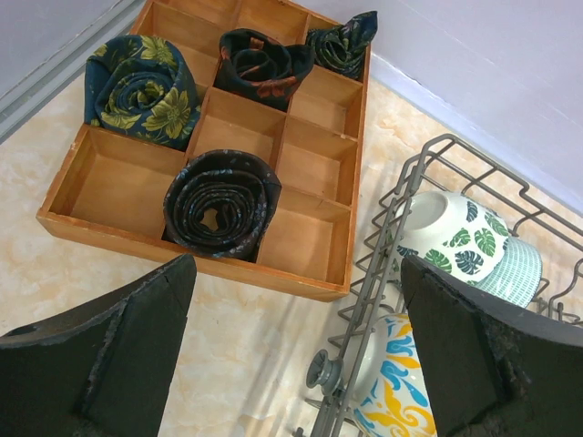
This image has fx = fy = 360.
Check whether the rack at 420,167 lies right of the TCP. Return a boolean. -> true
Robot, how far forward along the gripper's axis is the rack at 420,167 from your fingertips (inches)? -> Measured along the approach axis, the fingertips are short of the rack at 420,167 by 7.3 inches.
